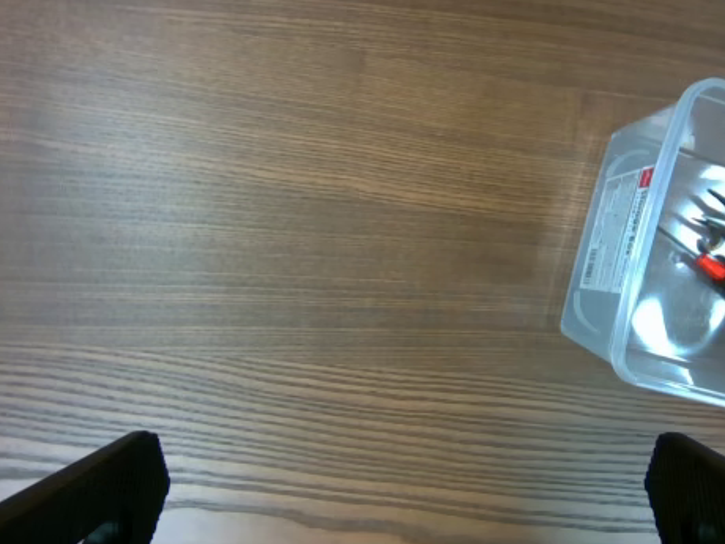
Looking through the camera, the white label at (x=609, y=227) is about 32.9 cm away.
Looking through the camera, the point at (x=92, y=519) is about 7.8 cm away.
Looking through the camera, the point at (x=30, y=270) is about 35.3 cm away.
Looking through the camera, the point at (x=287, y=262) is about 36.3 cm away.
